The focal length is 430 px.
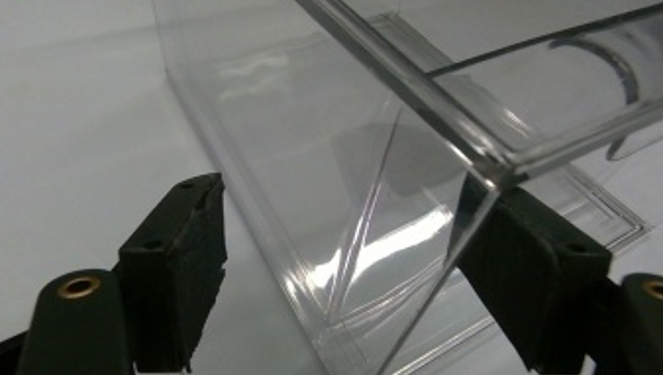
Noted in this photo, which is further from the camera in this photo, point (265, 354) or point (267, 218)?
point (267, 218)

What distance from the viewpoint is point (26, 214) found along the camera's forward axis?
16.2 cm

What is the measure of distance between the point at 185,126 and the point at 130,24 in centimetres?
10.2

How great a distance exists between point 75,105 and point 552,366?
0.728 ft

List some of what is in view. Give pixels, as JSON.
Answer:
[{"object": "box", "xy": [397, 130]}]

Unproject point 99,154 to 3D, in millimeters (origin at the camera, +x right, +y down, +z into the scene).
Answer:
(-106, -15, 186)

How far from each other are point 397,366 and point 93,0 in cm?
28.1

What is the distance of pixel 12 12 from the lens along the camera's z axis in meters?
0.25

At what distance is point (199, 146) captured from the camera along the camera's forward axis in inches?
7.71

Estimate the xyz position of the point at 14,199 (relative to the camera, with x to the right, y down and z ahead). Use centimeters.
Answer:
(-13.0, 0.5, 16.6)

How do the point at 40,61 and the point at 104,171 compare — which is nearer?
the point at 104,171

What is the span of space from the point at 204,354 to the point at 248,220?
0.05 meters

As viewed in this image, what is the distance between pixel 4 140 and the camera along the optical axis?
0.605ft

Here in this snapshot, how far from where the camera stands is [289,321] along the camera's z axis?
0.492 feet

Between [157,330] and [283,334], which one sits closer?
[157,330]

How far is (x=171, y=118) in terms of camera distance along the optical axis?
20.5cm

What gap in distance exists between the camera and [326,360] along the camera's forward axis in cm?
14.2

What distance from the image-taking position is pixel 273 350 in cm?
14.3
